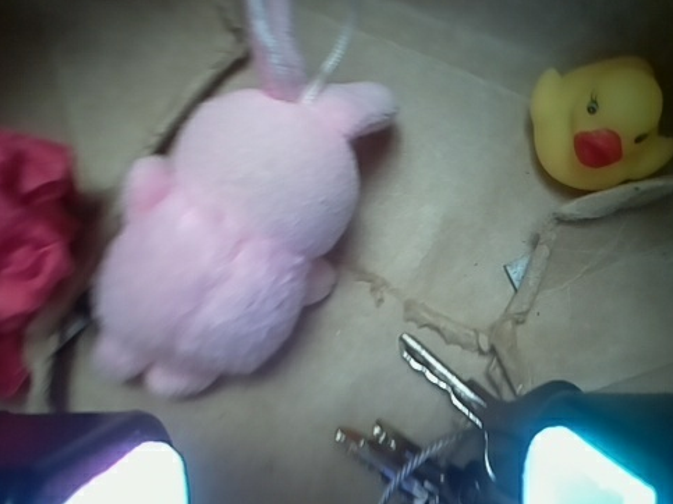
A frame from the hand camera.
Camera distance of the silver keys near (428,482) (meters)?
about 0.11 m
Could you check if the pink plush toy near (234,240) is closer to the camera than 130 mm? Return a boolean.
true
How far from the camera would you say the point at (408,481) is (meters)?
about 0.11 m
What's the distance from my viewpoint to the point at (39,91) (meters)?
about 0.13 m
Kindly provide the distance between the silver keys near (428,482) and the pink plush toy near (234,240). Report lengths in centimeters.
about 7 cm
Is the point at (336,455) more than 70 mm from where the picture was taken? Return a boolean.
true
